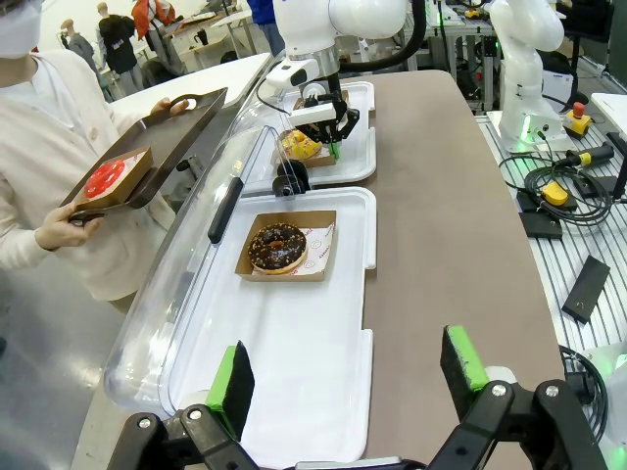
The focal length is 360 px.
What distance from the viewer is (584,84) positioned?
8.223 ft

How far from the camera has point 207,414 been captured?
0.291 feet

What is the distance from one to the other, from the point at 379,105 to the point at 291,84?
415 mm

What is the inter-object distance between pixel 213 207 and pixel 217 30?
399.9cm

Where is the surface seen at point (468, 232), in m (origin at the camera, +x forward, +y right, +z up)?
(0.522, 0.245, 0.012)

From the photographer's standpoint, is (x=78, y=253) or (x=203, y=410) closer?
(x=203, y=410)

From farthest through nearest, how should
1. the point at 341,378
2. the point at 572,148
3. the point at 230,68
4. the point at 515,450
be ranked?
1. the point at 230,68
2. the point at 572,148
3. the point at 341,378
4. the point at 515,450

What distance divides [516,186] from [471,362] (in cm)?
81.5

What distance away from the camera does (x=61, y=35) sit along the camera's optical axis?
2.911m

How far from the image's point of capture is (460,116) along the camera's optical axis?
2.488 feet

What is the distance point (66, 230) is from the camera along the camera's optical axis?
0.471 meters

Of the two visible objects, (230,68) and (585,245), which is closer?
(585,245)

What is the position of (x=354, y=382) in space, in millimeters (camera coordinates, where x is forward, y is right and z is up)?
(400, 49, -170)

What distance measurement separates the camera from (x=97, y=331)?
170.7 centimetres

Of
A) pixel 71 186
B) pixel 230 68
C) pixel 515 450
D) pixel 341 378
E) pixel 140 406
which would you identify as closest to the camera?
pixel 140 406

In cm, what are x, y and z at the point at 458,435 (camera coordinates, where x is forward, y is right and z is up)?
(7.1, 3.5, -4.7)

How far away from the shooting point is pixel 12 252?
48.8 centimetres

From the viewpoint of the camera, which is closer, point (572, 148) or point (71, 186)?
point (71, 186)

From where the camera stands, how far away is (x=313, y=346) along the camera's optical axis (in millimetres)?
446

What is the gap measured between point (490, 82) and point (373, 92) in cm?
184.4

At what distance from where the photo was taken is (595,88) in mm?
2426

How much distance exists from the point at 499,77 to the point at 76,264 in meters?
2.742

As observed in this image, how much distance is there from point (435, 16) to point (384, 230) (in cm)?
226.0
